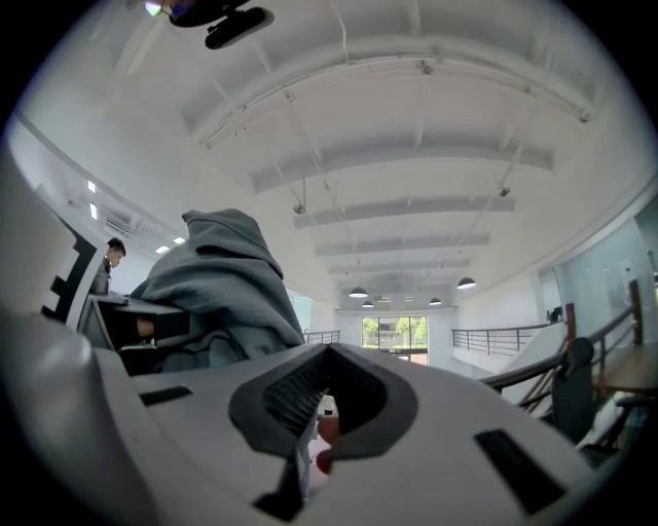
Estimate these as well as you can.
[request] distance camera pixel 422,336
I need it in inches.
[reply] 227.9
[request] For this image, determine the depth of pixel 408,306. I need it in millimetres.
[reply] 6237
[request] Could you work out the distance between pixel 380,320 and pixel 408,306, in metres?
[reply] 1.359
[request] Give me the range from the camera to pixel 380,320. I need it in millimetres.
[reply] 6393
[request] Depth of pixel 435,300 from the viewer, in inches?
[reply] 225.8
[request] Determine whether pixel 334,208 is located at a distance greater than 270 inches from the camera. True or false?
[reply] False
